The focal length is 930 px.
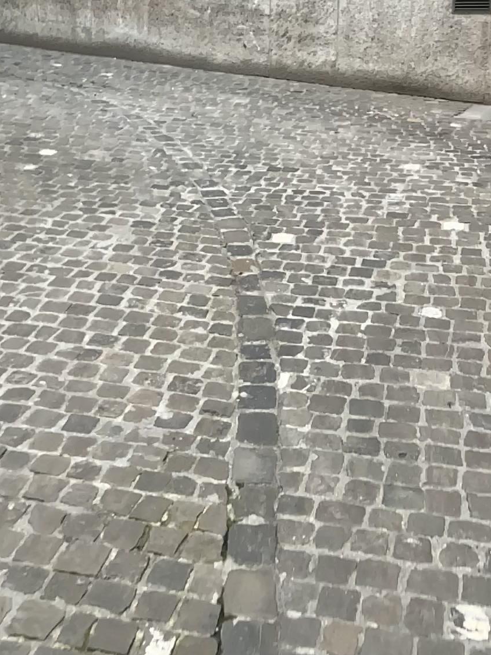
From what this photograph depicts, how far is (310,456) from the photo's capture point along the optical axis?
8.43 feet

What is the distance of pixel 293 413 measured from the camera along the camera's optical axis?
2.78m

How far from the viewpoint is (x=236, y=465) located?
253 cm

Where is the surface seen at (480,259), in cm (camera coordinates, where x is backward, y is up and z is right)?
(-378, 27, 96)

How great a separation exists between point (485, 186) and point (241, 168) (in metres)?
1.25

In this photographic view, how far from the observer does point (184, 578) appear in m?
2.14

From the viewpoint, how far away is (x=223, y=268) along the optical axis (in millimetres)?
3756

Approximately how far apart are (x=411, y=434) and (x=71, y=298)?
1.43 m

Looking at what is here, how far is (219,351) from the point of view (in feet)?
10.3

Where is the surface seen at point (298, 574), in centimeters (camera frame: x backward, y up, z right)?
(-215, -55, 12)

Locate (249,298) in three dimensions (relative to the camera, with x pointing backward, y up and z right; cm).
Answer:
(-350, 11, 2)

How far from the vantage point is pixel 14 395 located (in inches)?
111

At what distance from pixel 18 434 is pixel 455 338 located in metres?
1.47

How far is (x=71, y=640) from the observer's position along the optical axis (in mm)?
1962

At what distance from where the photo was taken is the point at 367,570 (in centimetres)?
216
